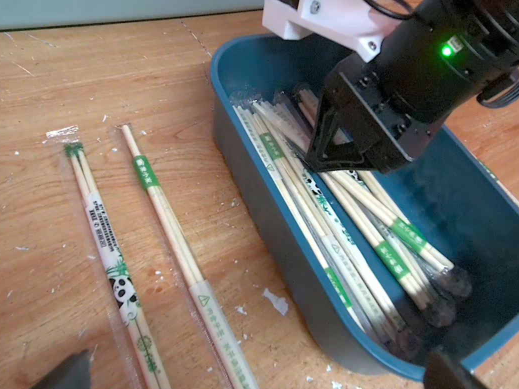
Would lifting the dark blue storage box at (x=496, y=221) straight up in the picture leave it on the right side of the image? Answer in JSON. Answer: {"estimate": "yes"}
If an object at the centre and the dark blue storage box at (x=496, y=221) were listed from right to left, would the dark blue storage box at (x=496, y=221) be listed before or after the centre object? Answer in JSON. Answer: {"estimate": "before"}
